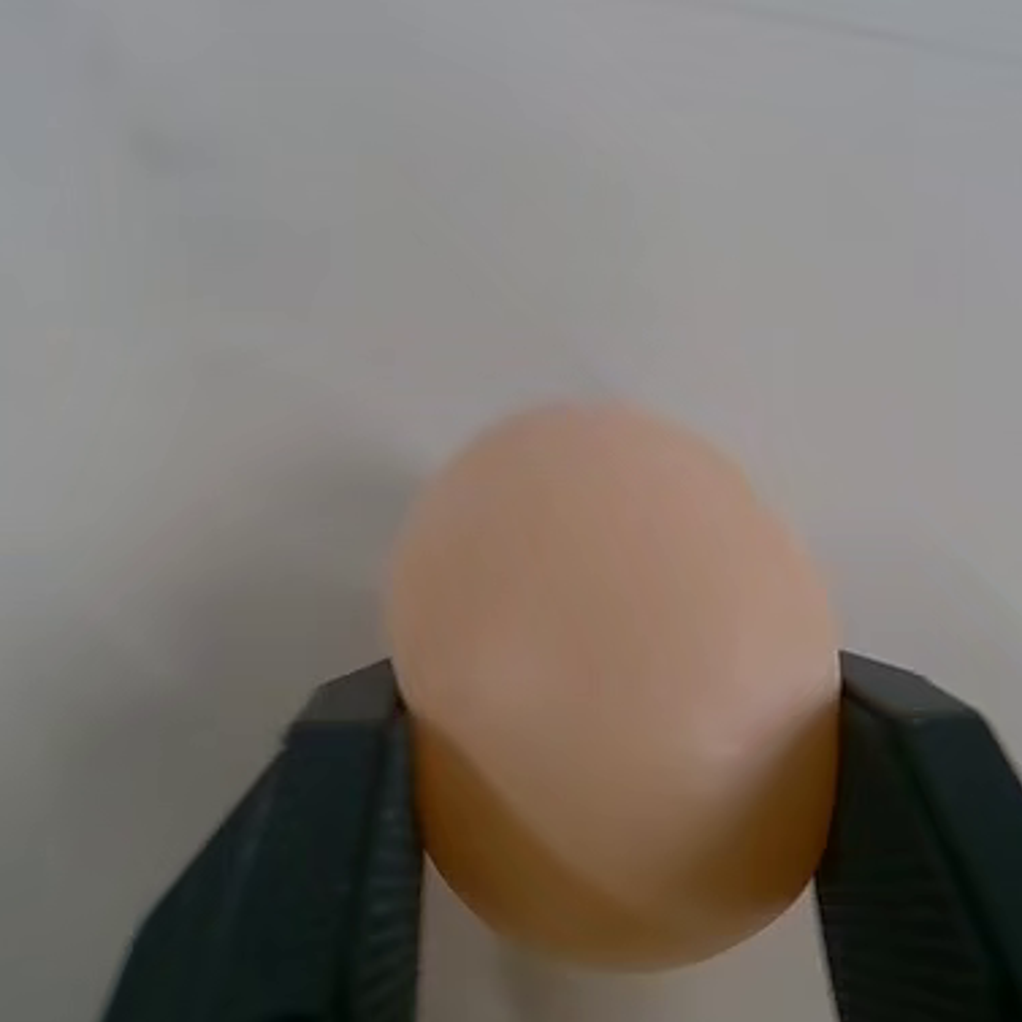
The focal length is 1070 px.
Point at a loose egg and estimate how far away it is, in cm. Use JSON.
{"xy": [616, 676], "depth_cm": 7.9}
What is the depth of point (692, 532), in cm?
8.3
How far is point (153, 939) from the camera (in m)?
0.065
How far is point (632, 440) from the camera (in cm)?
8.9
